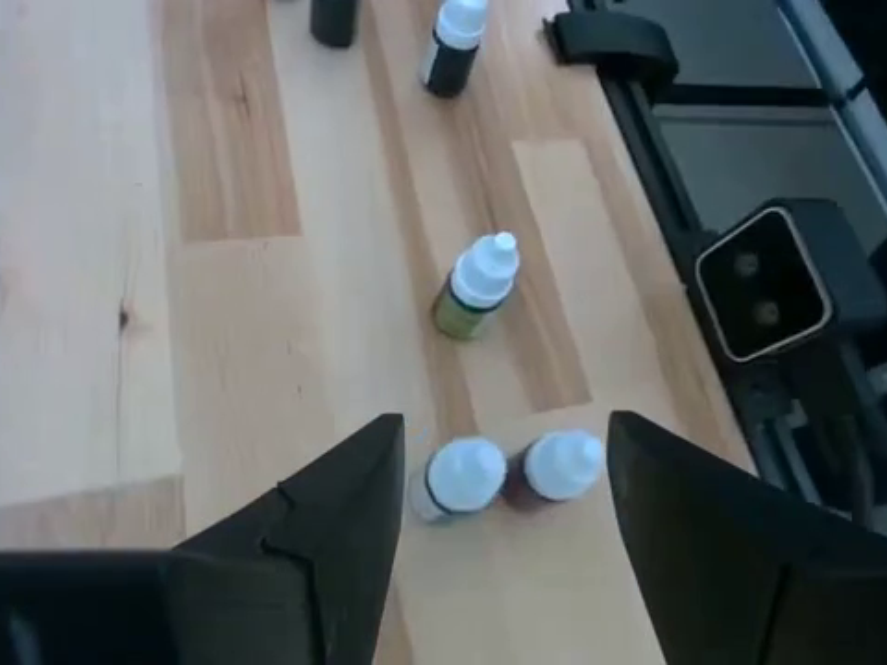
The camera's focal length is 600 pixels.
Prompt: The bottle at (x=479, y=283) relative to the end effector axis, up/down, as seen from the wrist camera? Use centimeters.
Response: up: 1.1

Prompt: The white cap at (x=566, y=455) relative to the end effector axis, up/down, as seen from the wrist camera? Use centimeters.
Response: down: 2.5

Prompt: How far away along the pointing direction is the white cap at (x=566, y=455) from the gripper fingertips? Use centimeters. Digits only.
Response: 3.7

Prompt: Sideways, where's the bottle at (x=479, y=283) compared to the fingertips? Use centimeters.
Response: left: 0.4

Prompt: I need the approach-axis distance from the fingertips to the bottle at (x=479, y=283). Use centimeters. Digits only.
Response: 7.1

